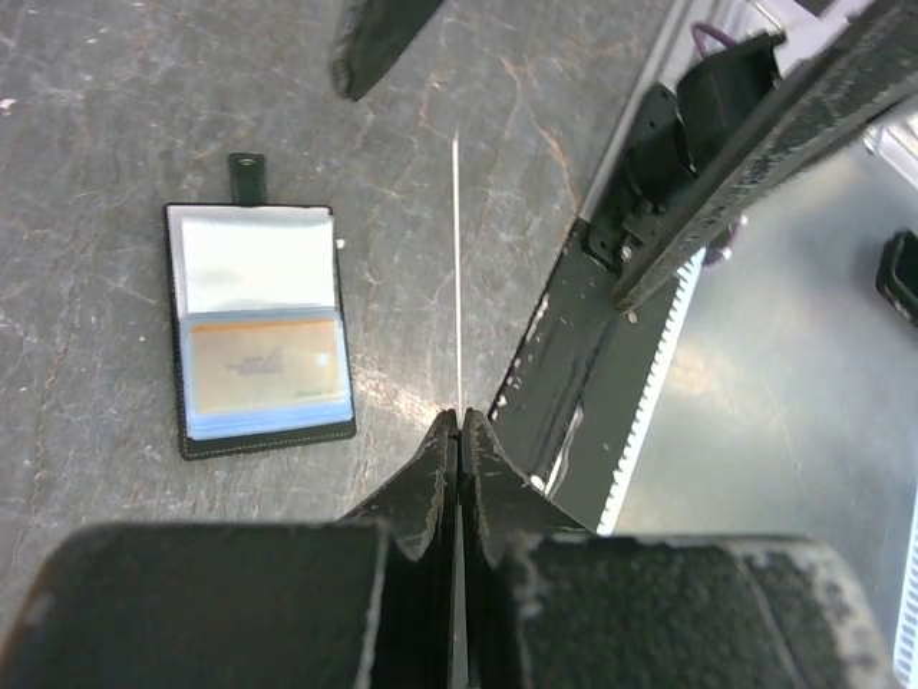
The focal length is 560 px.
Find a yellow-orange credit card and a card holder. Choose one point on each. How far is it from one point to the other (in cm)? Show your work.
Yellow-orange credit card: at (250, 366), depth ≈ 34.1 cm
Card holder: at (260, 336), depth ≈ 34.7 cm
Offset in the image plane ≈ 1.9 cm
Depth offset = 34.7 − 34.1 = 0.6 cm
Total distance = √(offset in the image plane² + depth offset²) = √(1.9² + 0.6²) = 2.0 cm
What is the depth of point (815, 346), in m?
0.56
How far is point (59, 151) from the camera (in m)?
0.33
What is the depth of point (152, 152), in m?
0.35
